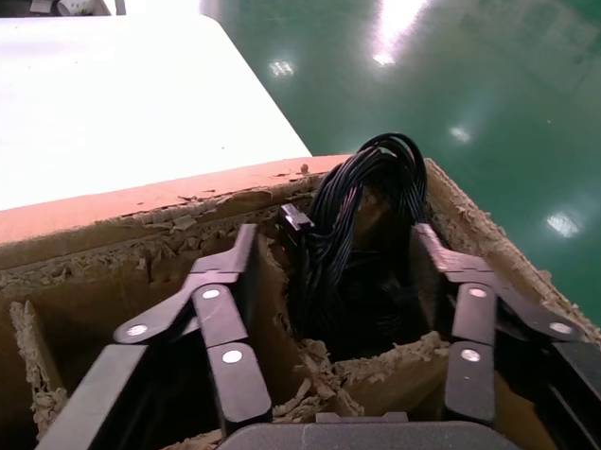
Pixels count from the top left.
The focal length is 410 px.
**Tell me the distance from the viewpoint to the cardboard box near (92, 220). Measure in cm. No need to be exact.**
~16 cm

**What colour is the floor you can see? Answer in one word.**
Green

**how far is it the spot at (80, 300) to the cardboard box near (92, 220)
Measure in cm. No need to be exact.**
~3 cm

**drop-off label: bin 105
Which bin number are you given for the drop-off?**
The drop-off is bin 105.

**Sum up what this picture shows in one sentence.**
A robot gripper is positioned around a bundle of black cables inside a divided cardboard box with frayed edges.

**With the spot at (60, 296) as zero, what's the depth of the spot at (98, 24), in cm? No need to be exact.**
~57 cm

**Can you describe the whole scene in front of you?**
My two gripper fingers reach into a worn cardboard box with torn-edged dividers, on either side of a bundle of black cables in one compartment. A white surface lies beyond the box on the left. A shiny green floor reflects lights on the right.

